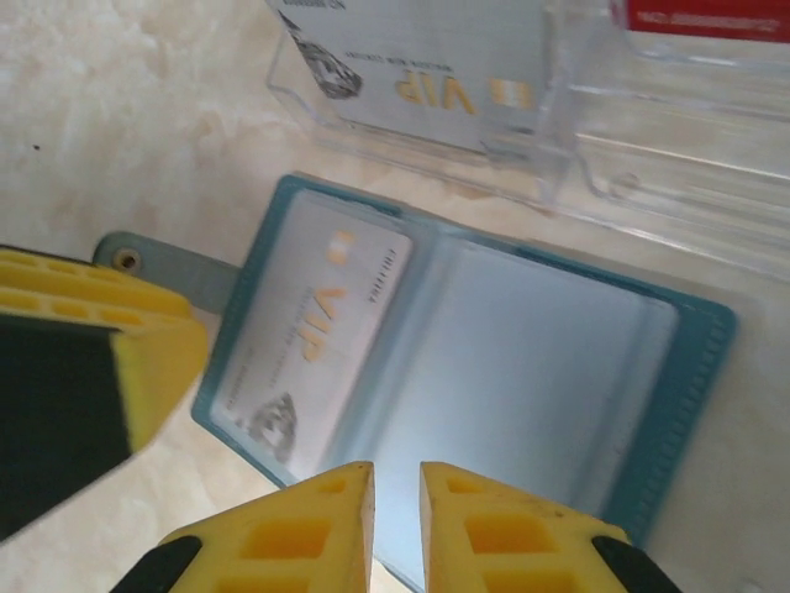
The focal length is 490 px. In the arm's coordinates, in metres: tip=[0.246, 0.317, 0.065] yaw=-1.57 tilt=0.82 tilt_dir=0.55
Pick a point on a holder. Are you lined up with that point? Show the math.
Holder: pixel (556, 358)
Where the gripper would land if lowered straight down: (475, 464)
Offset right in the image ≈ 0.023 m
Offset up in the image ≈ 0.027 m
Image right, in the arm's axes = (cos(yaw), sin(yaw)) = (cos(-1.57), sin(-1.57)) = (0.001, -1.000)
Image up, in the arm's axes = (-sin(yaw), cos(yaw)) = (1.000, 0.001)
Move = offset right × image right + offset up × image up = 0.023 × (0.001, -1.000) + 0.027 × (1.000, 0.001) = (0.027, -0.023) m
New position = tip + move = (0.246, 0.317) + (0.027, -0.023) = (0.273, 0.294) m
Distance to move = √(0.027² + (-0.023)²) = 0.035 m
Lined up (within 0.02 m)? 0.035 ≥ 0.02, so no
